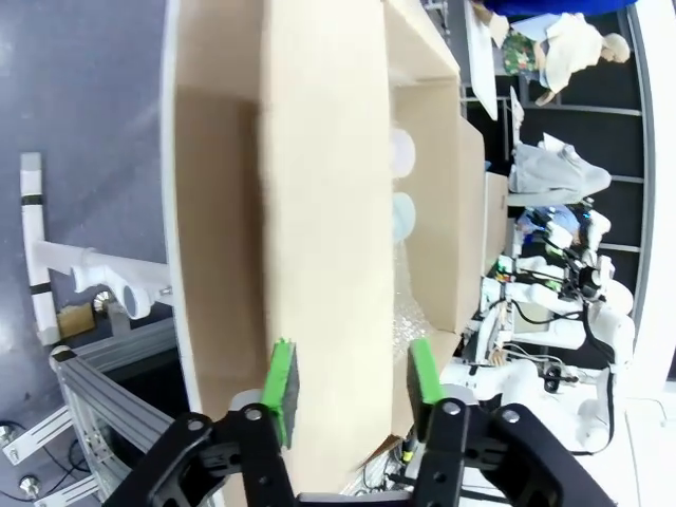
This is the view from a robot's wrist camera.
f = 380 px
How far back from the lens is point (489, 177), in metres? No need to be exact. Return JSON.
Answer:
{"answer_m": 2.11}
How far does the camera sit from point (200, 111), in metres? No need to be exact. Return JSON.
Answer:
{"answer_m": 0.21}
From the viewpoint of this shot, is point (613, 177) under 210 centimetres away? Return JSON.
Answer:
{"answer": false}
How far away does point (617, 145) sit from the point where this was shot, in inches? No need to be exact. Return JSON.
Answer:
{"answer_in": 141}
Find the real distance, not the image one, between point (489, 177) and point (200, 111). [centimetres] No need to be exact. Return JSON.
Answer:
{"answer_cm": 217}
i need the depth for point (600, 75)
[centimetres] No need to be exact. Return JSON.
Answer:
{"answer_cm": 347}
